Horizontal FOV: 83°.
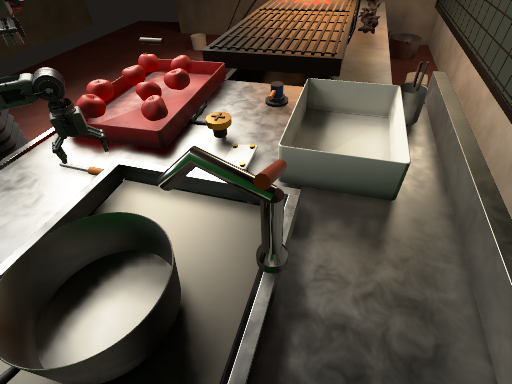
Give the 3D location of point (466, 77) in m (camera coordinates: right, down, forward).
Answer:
(2.093, -1.139, 2.886)

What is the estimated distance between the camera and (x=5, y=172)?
102.9 cm

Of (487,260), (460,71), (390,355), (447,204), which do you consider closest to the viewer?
(390,355)

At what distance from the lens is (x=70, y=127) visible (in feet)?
2.74

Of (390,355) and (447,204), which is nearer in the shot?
(390,355)

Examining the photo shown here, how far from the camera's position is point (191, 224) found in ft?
2.62

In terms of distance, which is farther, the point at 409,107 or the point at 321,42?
the point at 321,42

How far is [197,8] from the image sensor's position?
530.8cm

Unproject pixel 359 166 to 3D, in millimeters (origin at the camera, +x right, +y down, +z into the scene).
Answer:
(288, -71, 809)

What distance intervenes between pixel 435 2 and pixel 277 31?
144.91 inches

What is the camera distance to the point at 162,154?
1.08 m

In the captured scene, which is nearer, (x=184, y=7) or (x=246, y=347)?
(x=246, y=347)

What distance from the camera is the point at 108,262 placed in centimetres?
70.9

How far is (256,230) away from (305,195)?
0.21 metres

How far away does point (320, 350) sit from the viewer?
0.56m

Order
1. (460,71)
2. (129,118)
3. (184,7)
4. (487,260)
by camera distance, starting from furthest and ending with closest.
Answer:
(184,7) > (460,71) > (129,118) > (487,260)

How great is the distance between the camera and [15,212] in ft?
2.88

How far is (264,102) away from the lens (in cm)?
136.5

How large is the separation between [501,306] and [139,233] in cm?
75.9

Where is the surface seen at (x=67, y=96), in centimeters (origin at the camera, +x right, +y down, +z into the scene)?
(-237.8, -120.5, 366.1)

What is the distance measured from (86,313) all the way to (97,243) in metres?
0.16

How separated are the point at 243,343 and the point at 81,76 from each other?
4802 mm

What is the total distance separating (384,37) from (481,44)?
0.81m
